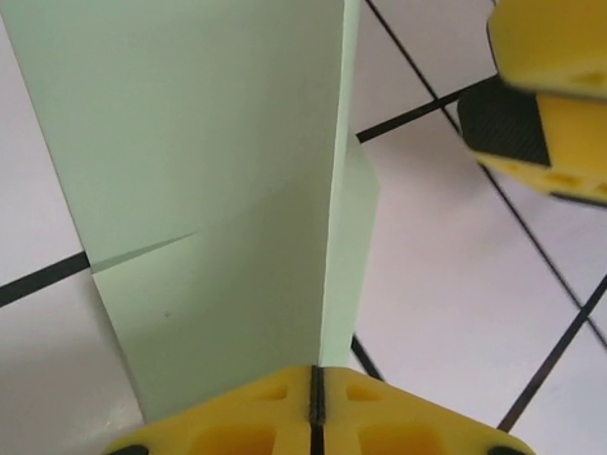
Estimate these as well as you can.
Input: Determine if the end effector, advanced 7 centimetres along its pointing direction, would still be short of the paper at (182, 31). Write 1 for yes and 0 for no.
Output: 1
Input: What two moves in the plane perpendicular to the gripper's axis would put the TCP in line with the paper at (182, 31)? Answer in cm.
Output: Left by 4.1 centimetres and up by 5.1 centimetres.
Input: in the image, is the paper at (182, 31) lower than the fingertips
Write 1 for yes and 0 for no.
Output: 0.
